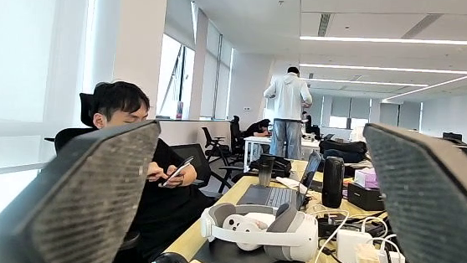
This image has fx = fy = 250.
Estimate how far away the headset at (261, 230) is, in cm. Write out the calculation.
True span ≈ 28.3 cm
Endpoints: (201, 226), (317, 234)
Apparent span = sqrt((317 - 201)^2 + (234 - 226)^2) = 116 px
Distance = focal length * true span / apparent span = 250 * 28.3 / 116 = 61.0 cm
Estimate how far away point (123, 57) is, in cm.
144.6
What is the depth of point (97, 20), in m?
1.388
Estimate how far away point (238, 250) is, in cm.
63.5
